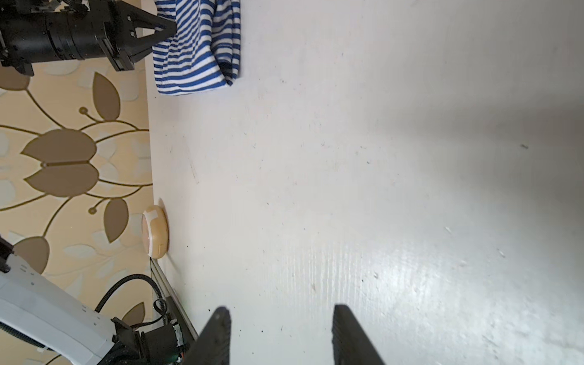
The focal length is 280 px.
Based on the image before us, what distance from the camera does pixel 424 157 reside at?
142mm

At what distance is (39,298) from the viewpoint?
38.9 centimetres

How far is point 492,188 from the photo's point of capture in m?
0.122

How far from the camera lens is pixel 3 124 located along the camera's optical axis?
1.846 ft

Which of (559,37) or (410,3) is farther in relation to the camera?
(410,3)

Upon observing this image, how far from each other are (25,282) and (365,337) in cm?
50.4

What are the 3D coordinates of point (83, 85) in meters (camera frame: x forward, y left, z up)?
(0.637, 0.507, 0.222)

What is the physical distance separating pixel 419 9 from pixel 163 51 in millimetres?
423

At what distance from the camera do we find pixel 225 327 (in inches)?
3.37

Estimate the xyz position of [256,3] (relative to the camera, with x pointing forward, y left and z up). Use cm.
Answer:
(24.0, 3.2, 15.2)

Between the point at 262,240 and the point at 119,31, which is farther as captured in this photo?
the point at 119,31

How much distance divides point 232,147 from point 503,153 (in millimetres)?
248

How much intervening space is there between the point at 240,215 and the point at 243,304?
9.9cm

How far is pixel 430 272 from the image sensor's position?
0.148m

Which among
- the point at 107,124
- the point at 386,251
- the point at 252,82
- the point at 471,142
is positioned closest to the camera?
the point at 471,142

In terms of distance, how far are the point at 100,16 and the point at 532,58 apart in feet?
1.496

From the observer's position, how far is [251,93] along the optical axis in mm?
265

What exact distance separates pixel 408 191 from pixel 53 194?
798mm

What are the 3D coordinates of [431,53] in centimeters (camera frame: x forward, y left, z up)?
(13.3, -6.7, 5.9)

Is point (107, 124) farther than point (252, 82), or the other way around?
point (107, 124)

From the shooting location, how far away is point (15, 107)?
570mm

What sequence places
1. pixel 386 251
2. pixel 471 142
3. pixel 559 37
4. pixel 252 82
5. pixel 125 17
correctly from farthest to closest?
pixel 125 17, pixel 252 82, pixel 386 251, pixel 471 142, pixel 559 37

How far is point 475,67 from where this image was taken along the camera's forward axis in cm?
12.0
